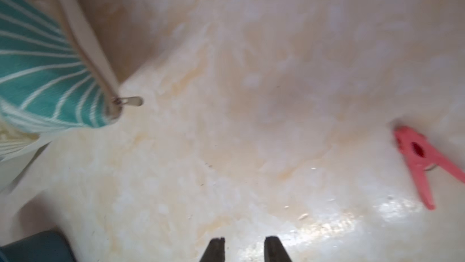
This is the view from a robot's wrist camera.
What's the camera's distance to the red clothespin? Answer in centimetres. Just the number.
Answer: 13.4
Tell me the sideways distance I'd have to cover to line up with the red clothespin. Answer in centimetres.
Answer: 12.2 right
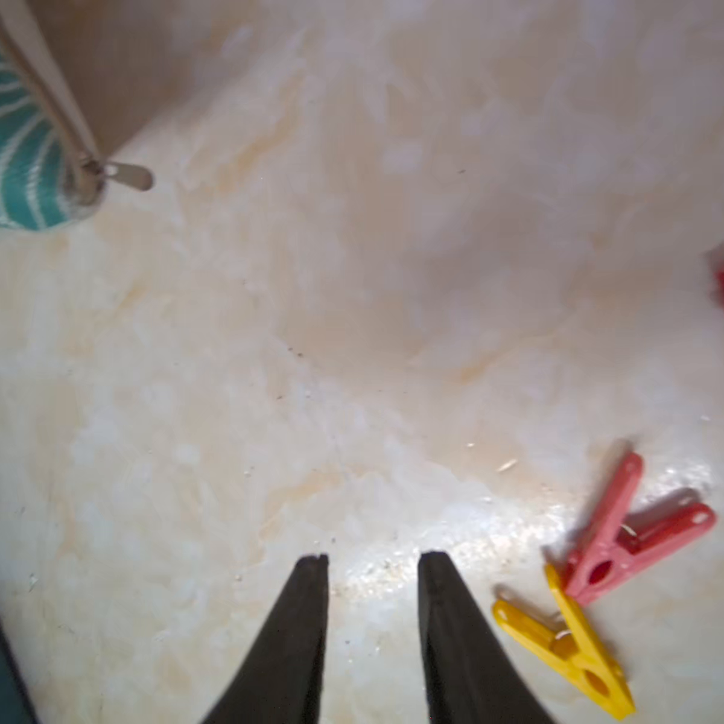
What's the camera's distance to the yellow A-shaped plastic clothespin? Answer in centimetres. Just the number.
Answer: 15.8
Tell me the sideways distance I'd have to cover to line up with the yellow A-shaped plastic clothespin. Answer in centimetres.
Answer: 7.4 right
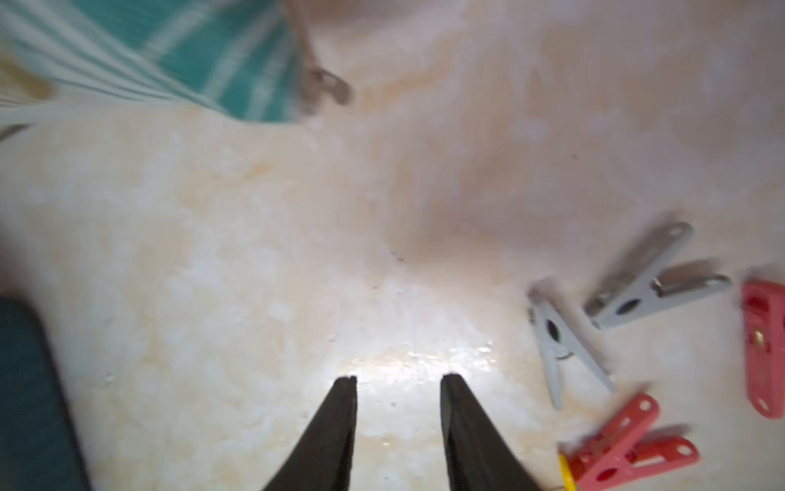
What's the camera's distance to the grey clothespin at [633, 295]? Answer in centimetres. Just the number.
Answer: 13.6
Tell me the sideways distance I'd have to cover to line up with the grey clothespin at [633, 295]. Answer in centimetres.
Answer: 11.4 right
